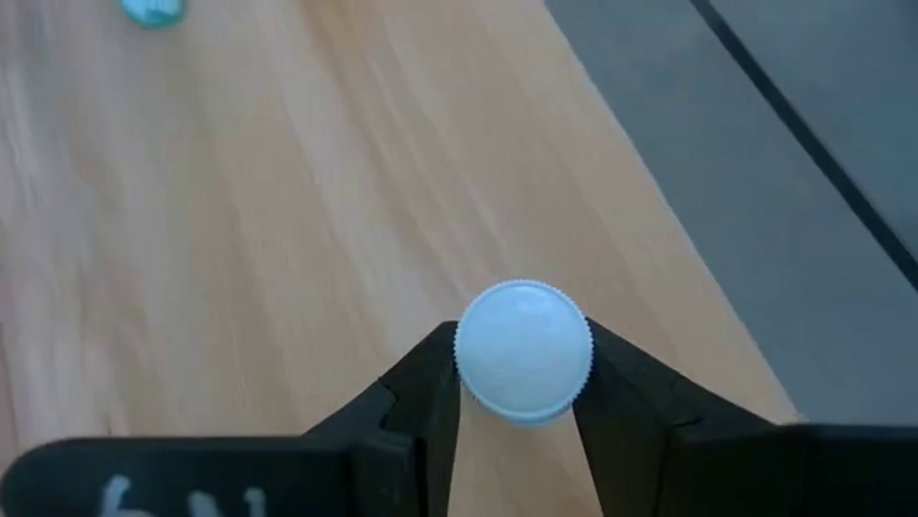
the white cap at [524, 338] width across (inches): 1.0
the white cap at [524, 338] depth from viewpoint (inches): 3.4
